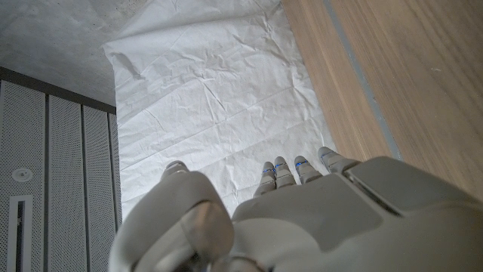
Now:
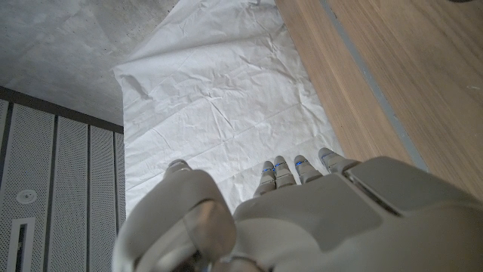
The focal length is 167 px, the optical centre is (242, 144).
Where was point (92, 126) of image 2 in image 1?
[85, 106]
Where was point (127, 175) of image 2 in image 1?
[121, 156]
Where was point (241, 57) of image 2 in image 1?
[235, 36]
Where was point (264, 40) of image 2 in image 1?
[259, 19]
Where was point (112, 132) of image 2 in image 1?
[105, 113]
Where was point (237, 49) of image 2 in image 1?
[231, 28]
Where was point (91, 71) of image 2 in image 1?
[81, 48]
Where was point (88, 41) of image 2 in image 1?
[75, 15]
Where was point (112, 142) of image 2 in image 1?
[106, 123]
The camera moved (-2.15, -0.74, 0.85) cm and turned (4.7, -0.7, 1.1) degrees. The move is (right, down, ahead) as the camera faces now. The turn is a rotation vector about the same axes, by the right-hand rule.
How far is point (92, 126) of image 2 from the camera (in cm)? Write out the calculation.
Match in image 1: (85, 106)
Lens distortion: small
With the camera's turn undone = (85, 106) rotated by (-4.7, 0.7, -1.1) degrees = (90, 123)
Shift in y = 123 - 126 = -3 px, too small to triangulate
Depth by eye: about 136.8 cm
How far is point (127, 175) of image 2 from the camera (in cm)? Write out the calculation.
Match in image 1: (121, 156)
Lens distortion: small
With the camera's turn undone = (121, 156) rotated by (-4.7, 0.7, -1.1) degrees = (123, 172)
Shift in x = 123 - 127 = -4 px, too small to triangulate
Depth by eye: about 72.7 cm
